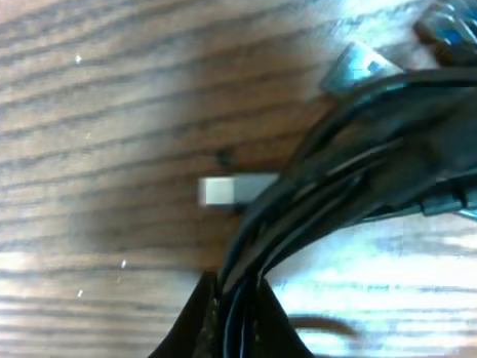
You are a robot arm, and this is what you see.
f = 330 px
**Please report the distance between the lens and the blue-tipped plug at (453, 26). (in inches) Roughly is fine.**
3 inches

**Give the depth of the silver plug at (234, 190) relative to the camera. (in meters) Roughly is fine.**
0.09 meters

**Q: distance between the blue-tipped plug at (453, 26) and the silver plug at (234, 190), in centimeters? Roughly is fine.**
6 centimeters

